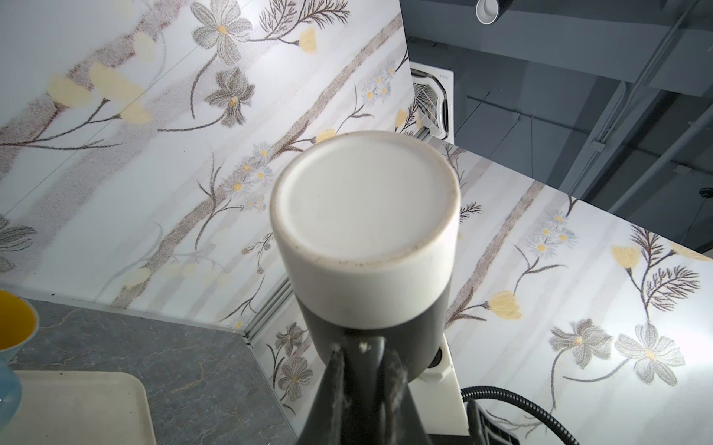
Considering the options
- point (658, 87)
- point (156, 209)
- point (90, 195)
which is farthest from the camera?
point (658, 87)

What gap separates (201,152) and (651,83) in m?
2.46

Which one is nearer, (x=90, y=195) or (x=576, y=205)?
(x=90, y=195)

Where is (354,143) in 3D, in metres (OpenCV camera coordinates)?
(-0.004, -0.028, 0.097)

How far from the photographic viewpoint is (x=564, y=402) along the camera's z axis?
546 mm

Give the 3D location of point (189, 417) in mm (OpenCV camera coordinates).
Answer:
(-302, 319, 428)

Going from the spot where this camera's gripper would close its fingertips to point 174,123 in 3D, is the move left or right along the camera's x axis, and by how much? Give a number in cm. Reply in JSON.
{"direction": "left", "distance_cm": 34.7}

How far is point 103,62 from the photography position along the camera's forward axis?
362 mm

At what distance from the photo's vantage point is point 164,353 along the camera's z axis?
19.29 inches

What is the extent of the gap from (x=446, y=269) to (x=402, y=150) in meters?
0.04

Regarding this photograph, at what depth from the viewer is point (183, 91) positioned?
441 millimetres

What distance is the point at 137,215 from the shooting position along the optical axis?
1.565 ft

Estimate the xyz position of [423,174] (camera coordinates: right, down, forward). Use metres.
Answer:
(0.020, -0.015, 0.085)

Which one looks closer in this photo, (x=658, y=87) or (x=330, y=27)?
(x=330, y=27)

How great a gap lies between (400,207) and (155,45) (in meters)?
0.53

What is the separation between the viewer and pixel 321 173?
0.09 m

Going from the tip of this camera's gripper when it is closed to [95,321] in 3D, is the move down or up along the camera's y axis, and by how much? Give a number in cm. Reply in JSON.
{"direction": "down", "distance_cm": 11.5}

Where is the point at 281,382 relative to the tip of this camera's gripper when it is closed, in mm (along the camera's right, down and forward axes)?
(-249, 404, 649)

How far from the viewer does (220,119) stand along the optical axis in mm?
504

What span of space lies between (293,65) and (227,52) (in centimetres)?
13.9

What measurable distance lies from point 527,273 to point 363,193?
0.76 m

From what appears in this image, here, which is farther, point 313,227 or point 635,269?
point 635,269

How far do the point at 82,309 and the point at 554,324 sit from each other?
3.217 feet

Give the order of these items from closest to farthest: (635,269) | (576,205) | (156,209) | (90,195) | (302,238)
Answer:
(302,238) < (90,195) < (156,209) < (635,269) < (576,205)

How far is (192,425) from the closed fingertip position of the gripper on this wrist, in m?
0.52

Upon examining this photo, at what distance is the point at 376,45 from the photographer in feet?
2.25

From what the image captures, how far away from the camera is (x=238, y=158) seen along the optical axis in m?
0.56
